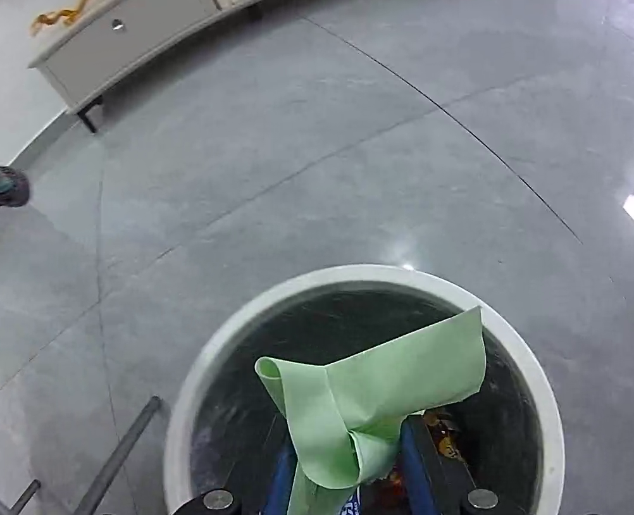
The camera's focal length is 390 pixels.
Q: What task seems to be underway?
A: The gripper seems to be throwing a green sheet away in a bin.
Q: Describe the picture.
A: A gripper holds a folded light green sheet above a round bin with a white rim and dark inside, on a shiny grey floor with a pale cabinet in the background.
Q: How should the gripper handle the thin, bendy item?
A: Hold it with a light pinch and open the jaws over the bin to let it drop in.
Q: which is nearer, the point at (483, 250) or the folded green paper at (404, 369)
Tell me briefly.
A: The folded green paper at (404, 369), I think.
